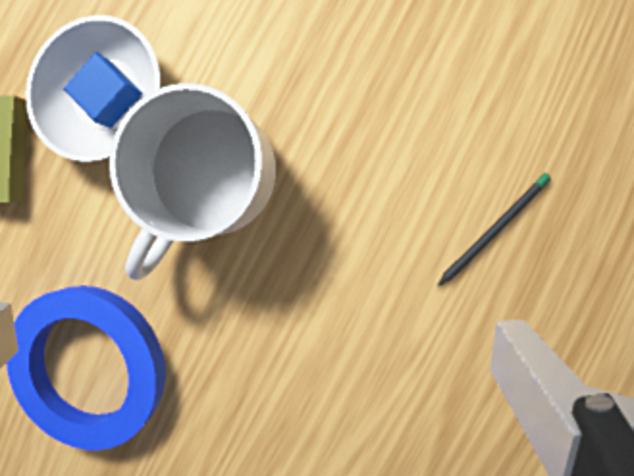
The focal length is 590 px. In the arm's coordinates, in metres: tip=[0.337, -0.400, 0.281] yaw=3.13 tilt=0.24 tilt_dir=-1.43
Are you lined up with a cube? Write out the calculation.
Cube: at (103, 91)
Where the gripper would land: (306, 252)
Gap right in the picture ~ -0.129 m
Gap up in the picture ~ 0.098 m
Picture right, in the arm's axes = (cos(yaw), sin(yaw)) = (cos(3.13), sin(3.13)) = (-1.000, 0.012)
Picture up, in the arm's axes = (-sin(yaw), cos(yaw)) = (-0.012, -1.000)
Move = gap right * picture right + gap up * picture up = -0.129 * (-1.000, 0.012) + 0.098 * (-0.012, -1.000) = (0.128, -0.100) m
New position = tip + move = (0.337, -0.400) + (0.128, -0.100) = (0.465, -0.500) m
Length of the move = sqrt(0.128**2 + (-0.100)**2) = 0.162 m
Lined up (within 0.02 m)? 0.162 >= 0.02, so no
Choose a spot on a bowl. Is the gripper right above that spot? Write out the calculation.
Bowl: at (62, 64)
Where the gripper would land: (306, 252)
Gap right in the picture ~ -0.174 m
Gap up in the picture ~ 0.122 m
Picture right, in the arm's axes = (cos(yaw), sin(yaw)) = (cos(3.13), sin(3.13)) = (-1.000, 0.012)
Picture up, in the arm's axes = (-sin(yaw), cos(yaw)) = (-0.012, -1.000)
Move = gap right * picture right + gap up * picture up = -0.174 * (-1.000, 0.012) + 0.122 * (-0.012, -1.000) = (0.173, -0.124) m
New position = tip + move = (0.337, -0.400) + (0.173, -0.124) = (0.510, -0.524) m
Length of the move = sqrt(0.173**2 + (-0.124)**2) = 0.213 m
Lined up (within 0.02 m)? 0.213 >= 0.02, so no
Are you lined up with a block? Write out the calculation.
Block: at (0, 149)
Where the gripper would land: (306, 252)
Gap right in the picture ~ -0.215 m
Gap up in the picture ~ 0.062 m
Picture right, in the arm's axes = (cos(yaw), sin(yaw)) = (cos(3.13), sin(3.13)) = (-1.000, 0.012)
Picture up, in the arm's axes = (-sin(yaw), cos(yaw)) = (-0.012, -1.000)
Move = gap right * picture right + gap up * picture up = -0.215 * (-1.000, 0.012) + 0.062 * (-0.012, -1.000) = (0.214, -0.065) m
New position = tip + move = (0.337, -0.400) + (0.214, -0.065) = (0.551, -0.465) m
Length of the move = sqrt(0.214**2 + (-0.065)**2) = 0.224 m
Lined up (within 0.02 m)? 0.224 >= 0.02, so no
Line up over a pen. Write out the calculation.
Pen: at (494, 230)
Where the gripper would land: (306, 252)
Gap right in the picture ~ 0.123 m
Gap up in the picture ~ 0.015 m
Picture right, in the arm's axes = (cos(yaw), sin(yaw)) = (cos(3.13), sin(3.13)) = (-1.000, 0.012)
Picture up, in the arm's axes = (-sin(yaw), cos(yaw)) = (-0.012, -1.000)
Move = gap right * picture right + gap up * picture up = 0.123 * (-1.000, 0.012) + 0.015 * (-0.012, -1.000) = (-0.123, -0.014) m
New position = tip + move = (0.337, -0.400) + (-0.123, -0.014) = (0.214, -0.414) m
Length of the move = sqrt((-0.123)**2 + (-0.014)**2) = 0.124 m
Already lined up (within 0.02 m)? 0.124 >= 0.02, so no
